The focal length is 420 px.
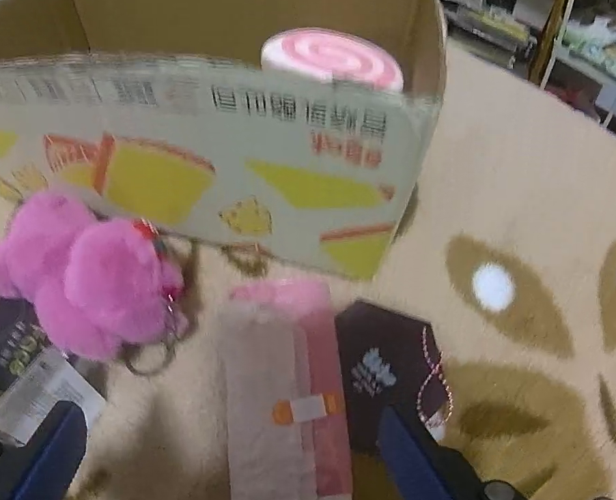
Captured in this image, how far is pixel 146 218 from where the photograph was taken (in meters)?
0.20

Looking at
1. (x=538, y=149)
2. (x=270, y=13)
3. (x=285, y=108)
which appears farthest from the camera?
(x=538, y=149)

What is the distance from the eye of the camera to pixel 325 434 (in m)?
0.15

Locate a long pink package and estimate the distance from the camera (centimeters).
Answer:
(289, 454), 14.4 centimeters

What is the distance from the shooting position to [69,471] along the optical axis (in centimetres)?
8.1

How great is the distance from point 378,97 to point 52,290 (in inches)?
5.70

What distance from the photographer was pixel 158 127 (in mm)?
145

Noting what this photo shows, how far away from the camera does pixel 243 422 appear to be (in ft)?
0.51

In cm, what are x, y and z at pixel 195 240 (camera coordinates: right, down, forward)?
(-5.8, -0.5, 21.5)

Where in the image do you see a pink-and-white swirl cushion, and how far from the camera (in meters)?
[333, 59], 0.214 meters

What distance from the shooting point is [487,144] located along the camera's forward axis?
0.28 m

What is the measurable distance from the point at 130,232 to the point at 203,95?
0.202 feet

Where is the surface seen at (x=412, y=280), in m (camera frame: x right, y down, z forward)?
(0.053, 0.015, 0.208)

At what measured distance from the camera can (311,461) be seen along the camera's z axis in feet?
0.47

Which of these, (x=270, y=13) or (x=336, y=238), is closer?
(x=336, y=238)

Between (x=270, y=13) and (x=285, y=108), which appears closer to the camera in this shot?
(x=285, y=108)

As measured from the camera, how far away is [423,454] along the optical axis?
3.40 inches

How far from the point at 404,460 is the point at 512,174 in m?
0.23

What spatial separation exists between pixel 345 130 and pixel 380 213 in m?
0.04

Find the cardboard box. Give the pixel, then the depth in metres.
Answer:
(166, 140), 0.150 metres
